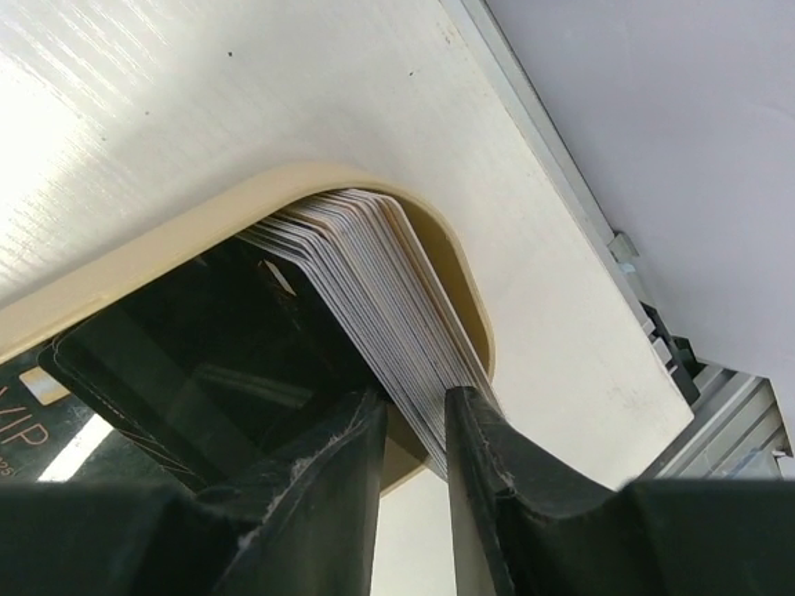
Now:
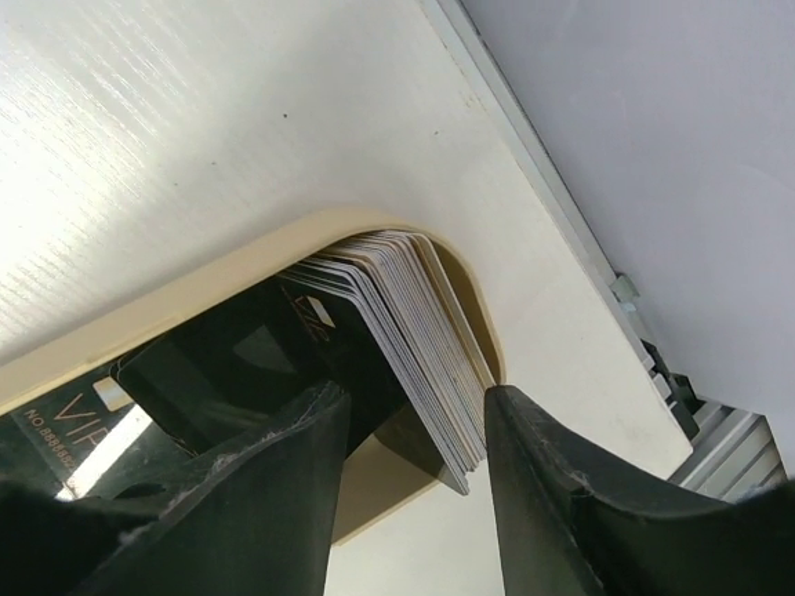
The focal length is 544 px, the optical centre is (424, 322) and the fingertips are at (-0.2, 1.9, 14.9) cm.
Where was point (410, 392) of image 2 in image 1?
[382, 376]
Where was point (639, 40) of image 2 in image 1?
out of view
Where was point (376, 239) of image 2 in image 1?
[339, 200]
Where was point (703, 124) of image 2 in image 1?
[714, 59]
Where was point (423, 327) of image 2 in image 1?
[393, 301]
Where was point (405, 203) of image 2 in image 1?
[376, 156]
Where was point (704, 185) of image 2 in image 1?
[713, 131]
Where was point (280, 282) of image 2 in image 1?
[240, 243]
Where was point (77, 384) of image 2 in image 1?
out of view
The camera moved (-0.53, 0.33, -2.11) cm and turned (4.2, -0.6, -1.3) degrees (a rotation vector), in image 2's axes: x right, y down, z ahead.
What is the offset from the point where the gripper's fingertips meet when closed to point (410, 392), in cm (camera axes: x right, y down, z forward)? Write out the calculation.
Same point in image 1: (382, 376)
Lens distortion: small
Without the rotation = (382, 376) rotated by (-4.2, 0.6, 1.3) degrees = (386, 416)
Parallax in x = 386 - 410 = -24 px
Pixels from centre = 386 - 424 = -38 px
Depth = (focal length * move right - pixels from centre * move ahead) / parallax = (544 * (-0.53) - (-38) * (-2.11)) / (-24) = (-288.32 - 80.18) / (-24) = -368.5 / (-24) = 15.4 cm
Right of the camera = (x - centre x) * depth / focal length = (410 - 424) * 15.4 / 544 = -0.4 cm
Down from the camera = (y - centre y) * depth / focal length = (392 - 322) * 15.4 / 544 = 2.0 cm
Offset = (right, down, depth) - fingertips = (-0.4, 2.0, 15.4) - (-0.2, 1.9, 14.9) = (-0.2, 0.1, 0.5) cm
If I closed now, would that point be between the fingertips? yes
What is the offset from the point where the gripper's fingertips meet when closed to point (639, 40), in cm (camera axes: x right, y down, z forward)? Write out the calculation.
Same point in image 1: out of view, so can't triangulate
Depth ~ 19.9 cm
Right of the camera ~ 8.0 cm
Down from the camera ~ -10.5 cm
Offset = (right, down, depth) - fingertips = (8.0, -10.5, 19.9) - (-0.2, 1.9, 14.9) = (8.2, -12.4, 5.0) cm
If I closed now, would that point be between the fingertips? no
